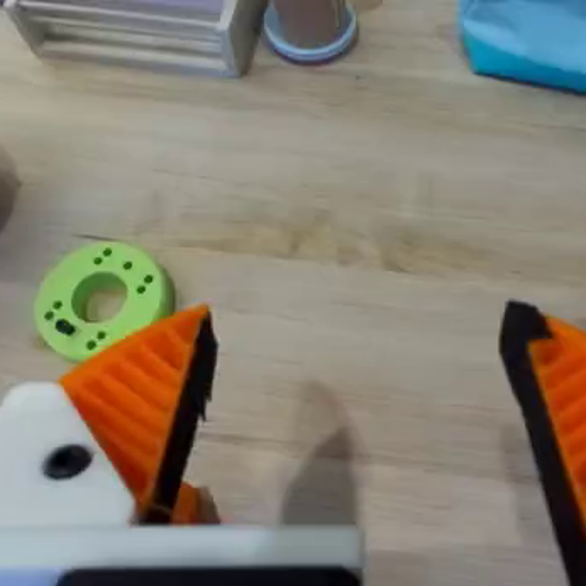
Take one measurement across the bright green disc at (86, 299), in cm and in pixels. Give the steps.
Actual span ~ 9.0 cm
Opposite edges: (35, 327), (158, 262)
Span in pixels = sqrt((158 - 35)**2 + (327 - 262)**2) = 139 px
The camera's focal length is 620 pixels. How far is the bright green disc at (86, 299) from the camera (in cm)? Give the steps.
Distance = focal length * actual span / span in pixels = 620 * 9.0 / 139 = 40.1 cm
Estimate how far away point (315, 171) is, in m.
0.483
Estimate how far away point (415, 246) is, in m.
0.455
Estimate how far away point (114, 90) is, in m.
0.519
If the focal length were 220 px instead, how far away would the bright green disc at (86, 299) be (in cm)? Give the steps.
Distance = focal length * actual span / span in pixels = 220 * 9.0 / 139 = 14.2 cm
